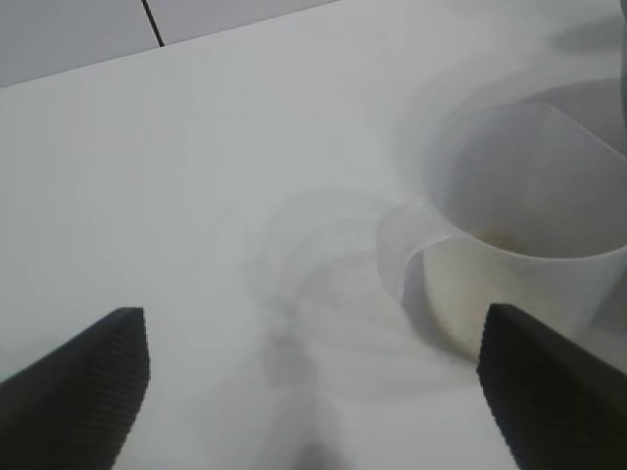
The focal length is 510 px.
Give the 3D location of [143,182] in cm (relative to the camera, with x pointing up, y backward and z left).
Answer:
(2.3, -29.9, 10.4)

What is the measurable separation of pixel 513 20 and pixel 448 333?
267mm

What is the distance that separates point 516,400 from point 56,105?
36.8 centimetres

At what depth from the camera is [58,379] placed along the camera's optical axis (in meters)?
0.086

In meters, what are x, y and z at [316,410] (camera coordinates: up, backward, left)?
(-0.074, -0.198, 0.001)

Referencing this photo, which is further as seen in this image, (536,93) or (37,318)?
(536,93)

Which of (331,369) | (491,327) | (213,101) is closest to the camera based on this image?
(491,327)

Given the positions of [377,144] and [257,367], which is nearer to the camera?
[257,367]

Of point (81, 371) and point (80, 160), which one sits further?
point (80, 160)

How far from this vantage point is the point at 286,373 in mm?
210

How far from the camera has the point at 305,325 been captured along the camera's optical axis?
223 mm

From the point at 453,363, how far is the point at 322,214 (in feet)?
0.331

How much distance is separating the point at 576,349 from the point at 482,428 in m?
0.105

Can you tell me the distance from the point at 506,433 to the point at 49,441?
0.091 m

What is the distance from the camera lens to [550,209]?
24.4 cm

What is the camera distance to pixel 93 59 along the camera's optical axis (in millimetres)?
395

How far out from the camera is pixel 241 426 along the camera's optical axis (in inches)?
7.80

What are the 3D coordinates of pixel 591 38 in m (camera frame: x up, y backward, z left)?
(0.123, -0.342, -0.182)

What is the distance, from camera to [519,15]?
376mm

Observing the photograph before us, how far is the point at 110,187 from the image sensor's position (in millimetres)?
300

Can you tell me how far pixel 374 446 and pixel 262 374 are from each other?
5.4 cm

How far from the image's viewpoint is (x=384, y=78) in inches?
13.42

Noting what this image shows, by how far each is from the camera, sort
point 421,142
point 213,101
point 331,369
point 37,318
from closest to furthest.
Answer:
point 331,369
point 37,318
point 421,142
point 213,101
